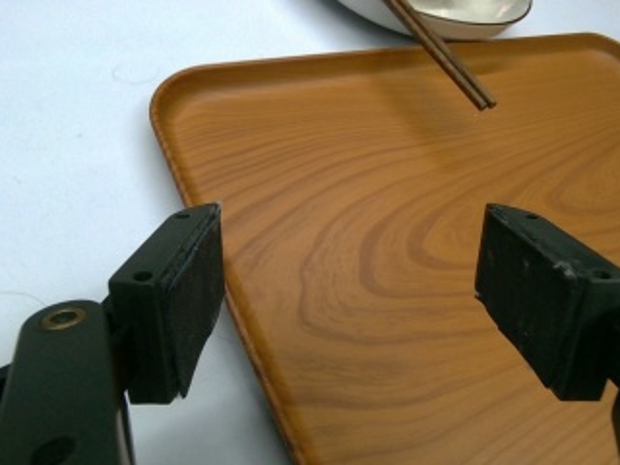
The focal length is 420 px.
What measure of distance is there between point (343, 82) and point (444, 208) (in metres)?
0.093

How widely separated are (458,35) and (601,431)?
0.227m

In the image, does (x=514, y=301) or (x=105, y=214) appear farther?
(x=105, y=214)

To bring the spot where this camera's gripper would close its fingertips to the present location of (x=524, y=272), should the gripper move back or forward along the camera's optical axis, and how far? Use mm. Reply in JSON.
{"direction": "back", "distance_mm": 25}

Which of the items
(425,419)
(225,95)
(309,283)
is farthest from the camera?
(225,95)

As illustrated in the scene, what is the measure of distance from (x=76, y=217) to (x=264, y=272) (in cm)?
7.1

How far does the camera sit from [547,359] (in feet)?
0.258

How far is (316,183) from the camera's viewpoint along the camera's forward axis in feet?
0.608

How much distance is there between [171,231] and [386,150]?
141mm

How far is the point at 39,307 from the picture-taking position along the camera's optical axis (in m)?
0.136

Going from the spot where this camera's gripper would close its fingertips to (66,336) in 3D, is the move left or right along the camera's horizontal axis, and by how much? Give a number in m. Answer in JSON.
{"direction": "left", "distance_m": 0.052}

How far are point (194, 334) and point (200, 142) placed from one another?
0.388 feet

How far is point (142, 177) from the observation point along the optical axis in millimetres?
172

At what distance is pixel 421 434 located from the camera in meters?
0.133

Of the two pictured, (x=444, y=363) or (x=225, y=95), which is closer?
(x=444, y=363)

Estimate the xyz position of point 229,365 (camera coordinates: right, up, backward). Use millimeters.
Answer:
(-26, -43, -137)

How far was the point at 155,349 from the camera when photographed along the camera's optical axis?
0.074m

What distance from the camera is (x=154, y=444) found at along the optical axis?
0.121 metres

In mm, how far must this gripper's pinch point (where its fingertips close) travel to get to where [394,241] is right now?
68

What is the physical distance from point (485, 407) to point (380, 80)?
0.179m

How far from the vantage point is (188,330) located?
8.2cm

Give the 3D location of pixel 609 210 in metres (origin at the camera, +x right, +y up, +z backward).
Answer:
(0.162, 0.012, -0.221)

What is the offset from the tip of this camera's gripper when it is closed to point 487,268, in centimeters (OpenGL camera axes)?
(2.9, -0.7, 1.0)

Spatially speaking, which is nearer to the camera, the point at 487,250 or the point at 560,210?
the point at 487,250

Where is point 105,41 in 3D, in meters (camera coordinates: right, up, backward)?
(-0.102, 0.095, -0.213)

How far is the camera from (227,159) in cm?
18.2

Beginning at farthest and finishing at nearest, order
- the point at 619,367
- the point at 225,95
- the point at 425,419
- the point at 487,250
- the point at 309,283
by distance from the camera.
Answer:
the point at 225,95 → the point at 309,283 → the point at 425,419 → the point at 487,250 → the point at 619,367
